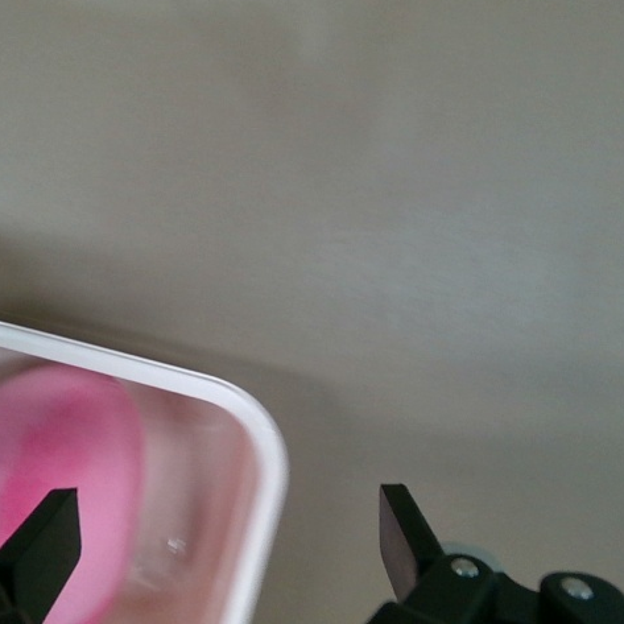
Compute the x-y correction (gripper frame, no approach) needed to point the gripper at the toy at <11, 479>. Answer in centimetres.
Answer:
left by 14.3 centimetres, down by 6.2 centimetres
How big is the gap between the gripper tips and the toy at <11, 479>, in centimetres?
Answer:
21.2 centimetres
